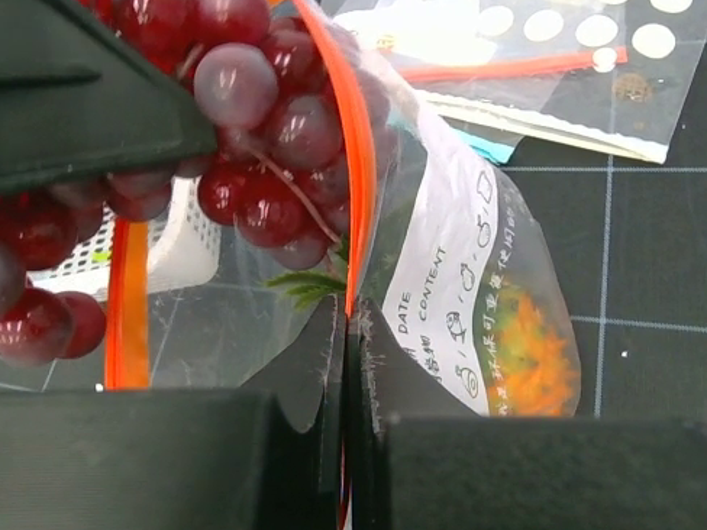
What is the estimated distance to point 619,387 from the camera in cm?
32.8

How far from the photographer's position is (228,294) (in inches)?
17.38

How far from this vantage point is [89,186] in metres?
0.15

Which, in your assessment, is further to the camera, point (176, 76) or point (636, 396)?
point (636, 396)

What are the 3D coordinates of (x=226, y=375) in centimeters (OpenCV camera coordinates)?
(-9.2, 8.1, 41.7)

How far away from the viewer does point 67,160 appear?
12.7cm

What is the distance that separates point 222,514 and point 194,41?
5.51 inches

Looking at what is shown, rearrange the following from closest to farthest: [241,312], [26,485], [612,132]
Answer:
[26,485], [612,132], [241,312]

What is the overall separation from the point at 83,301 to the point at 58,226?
2.1 centimetres

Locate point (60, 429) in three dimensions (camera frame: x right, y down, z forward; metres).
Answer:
(-0.017, 0.010, 0.034)

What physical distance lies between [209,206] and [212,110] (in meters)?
0.04

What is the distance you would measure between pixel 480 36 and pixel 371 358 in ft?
1.38

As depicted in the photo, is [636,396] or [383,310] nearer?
[383,310]

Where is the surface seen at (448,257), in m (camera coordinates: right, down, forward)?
(0.029, -0.002, 0.171)

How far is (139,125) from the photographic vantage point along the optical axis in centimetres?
13.9

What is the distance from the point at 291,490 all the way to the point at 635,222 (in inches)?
14.43

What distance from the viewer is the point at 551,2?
1.458ft

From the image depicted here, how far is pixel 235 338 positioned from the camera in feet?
1.40

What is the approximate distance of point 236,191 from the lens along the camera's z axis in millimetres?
168

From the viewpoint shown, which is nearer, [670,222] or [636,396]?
[636,396]

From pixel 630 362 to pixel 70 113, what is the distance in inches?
12.54

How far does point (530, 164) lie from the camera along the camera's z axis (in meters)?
0.40

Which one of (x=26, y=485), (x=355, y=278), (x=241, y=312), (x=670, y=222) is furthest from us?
(x=241, y=312)
